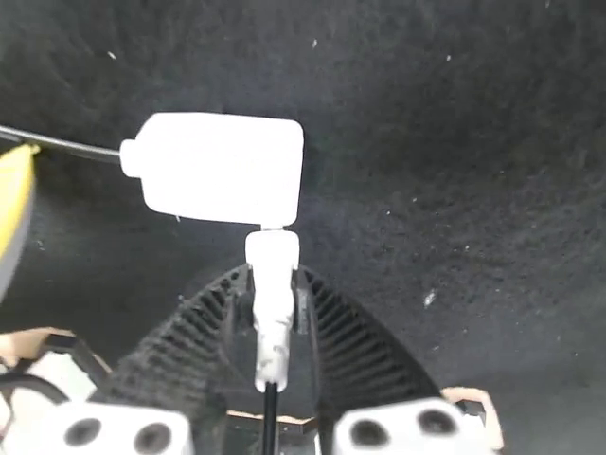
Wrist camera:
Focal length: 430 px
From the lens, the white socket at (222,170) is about 5.1in away.
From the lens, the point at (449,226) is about 6.4in away.
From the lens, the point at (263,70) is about 5.0in away.
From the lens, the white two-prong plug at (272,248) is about 5.1in away.
